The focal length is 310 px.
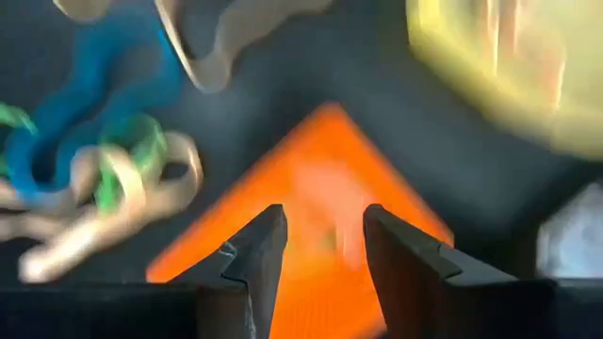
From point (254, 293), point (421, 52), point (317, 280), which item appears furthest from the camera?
point (317, 280)

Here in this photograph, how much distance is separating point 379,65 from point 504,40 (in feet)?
0.258

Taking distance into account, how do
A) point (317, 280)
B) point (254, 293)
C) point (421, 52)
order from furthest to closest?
point (317, 280), point (421, 52), point (254, 293)

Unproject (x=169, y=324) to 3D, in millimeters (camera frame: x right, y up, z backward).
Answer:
(-15, -18, -35)

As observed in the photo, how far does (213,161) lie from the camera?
0.741 feet

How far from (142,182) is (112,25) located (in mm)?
108

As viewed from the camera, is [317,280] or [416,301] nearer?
[416,301]

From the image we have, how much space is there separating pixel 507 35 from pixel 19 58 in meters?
0.328

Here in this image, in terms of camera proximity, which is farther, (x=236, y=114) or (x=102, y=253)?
(x=102, y=253)

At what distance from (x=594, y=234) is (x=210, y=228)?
0.276 m

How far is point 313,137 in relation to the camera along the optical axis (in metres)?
0.220

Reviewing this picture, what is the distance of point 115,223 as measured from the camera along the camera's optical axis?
215 millimetres

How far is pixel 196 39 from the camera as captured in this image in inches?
8.13

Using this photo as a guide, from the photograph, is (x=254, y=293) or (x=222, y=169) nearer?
(x=254, y=293)

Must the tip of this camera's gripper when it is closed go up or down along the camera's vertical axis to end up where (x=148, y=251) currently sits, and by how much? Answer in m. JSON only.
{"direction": "down", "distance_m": 0.047}

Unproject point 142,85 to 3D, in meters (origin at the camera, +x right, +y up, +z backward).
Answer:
(-0.110, 0.059, -0.213)

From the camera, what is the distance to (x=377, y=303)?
222mm

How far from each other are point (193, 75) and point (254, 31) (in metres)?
0.052

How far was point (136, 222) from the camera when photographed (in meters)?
0.239

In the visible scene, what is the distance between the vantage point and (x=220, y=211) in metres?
0.233

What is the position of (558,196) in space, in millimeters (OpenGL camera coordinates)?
(192, -20, -225)

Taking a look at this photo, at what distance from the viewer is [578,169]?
0.726 ft

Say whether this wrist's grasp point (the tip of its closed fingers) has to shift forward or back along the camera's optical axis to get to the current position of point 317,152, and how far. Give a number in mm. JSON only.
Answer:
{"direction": "forward", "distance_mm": 112}

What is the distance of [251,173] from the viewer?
22.7 cm

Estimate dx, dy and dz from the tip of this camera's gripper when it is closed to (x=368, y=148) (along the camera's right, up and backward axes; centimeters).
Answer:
(3.9, 3.4, -11.0)

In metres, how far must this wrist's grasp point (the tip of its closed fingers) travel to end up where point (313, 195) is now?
0.117

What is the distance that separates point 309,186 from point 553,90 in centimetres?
16.9
